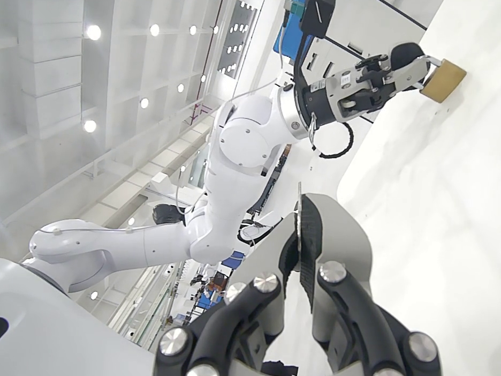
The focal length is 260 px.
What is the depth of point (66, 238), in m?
0.48
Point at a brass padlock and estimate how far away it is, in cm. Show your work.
Position in the image: (445, 80)
Opposite edges: (431, 73), (454, 89)
Size in the image = sqrt((454 - 431)^2 + (89 - 73)^2) = 28 px
True size ≈ 3.5 cm
Depth = focal length * true size / size in the image = 260 * 3.5 / 28 = 32.5 cm
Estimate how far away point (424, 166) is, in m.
0.31
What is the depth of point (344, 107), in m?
0.32
